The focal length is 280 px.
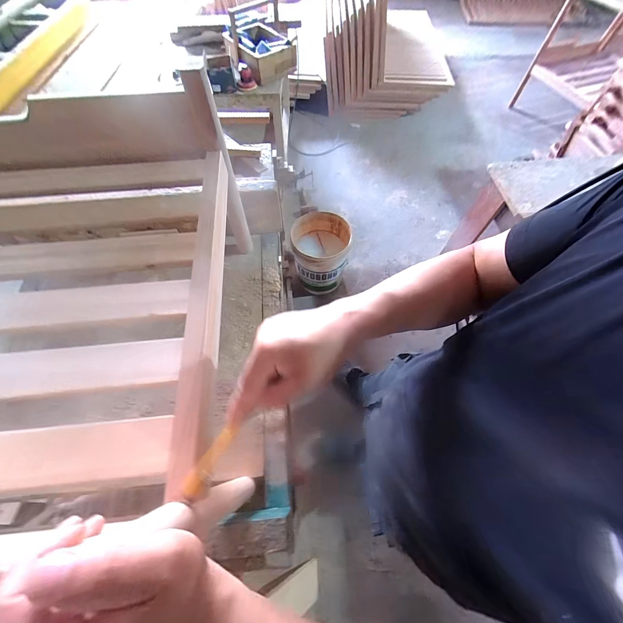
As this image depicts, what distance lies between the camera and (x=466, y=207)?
6.322ft

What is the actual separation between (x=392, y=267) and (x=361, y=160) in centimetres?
106.4

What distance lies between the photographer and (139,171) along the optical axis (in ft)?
1.728

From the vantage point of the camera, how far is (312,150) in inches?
82.83

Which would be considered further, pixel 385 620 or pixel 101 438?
pixel 385 620

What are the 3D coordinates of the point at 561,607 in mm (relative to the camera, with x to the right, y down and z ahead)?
(144, 170, 166)

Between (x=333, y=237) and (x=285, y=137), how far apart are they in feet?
3.550

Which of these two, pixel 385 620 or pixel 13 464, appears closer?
pixel 13 464

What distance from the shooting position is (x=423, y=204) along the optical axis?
1959mm

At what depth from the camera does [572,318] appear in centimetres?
19.9

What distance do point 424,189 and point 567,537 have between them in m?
2.215

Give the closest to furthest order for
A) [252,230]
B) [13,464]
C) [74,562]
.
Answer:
[74,562]
[13,464]
[252,230]

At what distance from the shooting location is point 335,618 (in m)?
0.967

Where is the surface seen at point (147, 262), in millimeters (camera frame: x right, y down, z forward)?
(-261, -79, 438)

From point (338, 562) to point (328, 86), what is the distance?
10.070ft

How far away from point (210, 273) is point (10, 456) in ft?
1.020

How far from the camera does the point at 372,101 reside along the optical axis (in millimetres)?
2039

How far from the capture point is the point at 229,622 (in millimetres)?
194

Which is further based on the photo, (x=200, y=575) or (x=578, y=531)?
(x=200, y=575)

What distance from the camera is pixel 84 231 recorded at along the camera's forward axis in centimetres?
47.7

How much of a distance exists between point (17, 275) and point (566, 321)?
0.680 metres

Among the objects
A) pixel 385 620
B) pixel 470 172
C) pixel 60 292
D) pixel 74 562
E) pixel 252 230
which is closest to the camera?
pixel 74 562

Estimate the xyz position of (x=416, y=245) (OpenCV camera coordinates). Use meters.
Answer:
(0.671, -0.426, 1.782)
